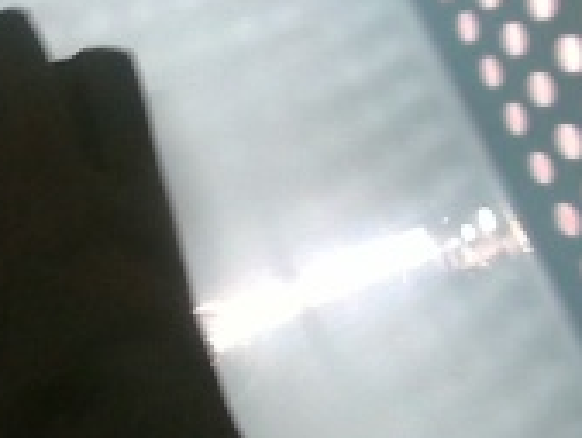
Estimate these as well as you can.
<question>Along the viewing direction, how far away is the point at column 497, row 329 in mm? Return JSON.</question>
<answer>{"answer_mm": 202}</answer>
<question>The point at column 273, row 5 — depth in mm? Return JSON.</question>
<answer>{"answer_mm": 229}</answer>
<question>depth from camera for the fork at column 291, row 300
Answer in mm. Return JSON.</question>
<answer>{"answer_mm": null}</answer>
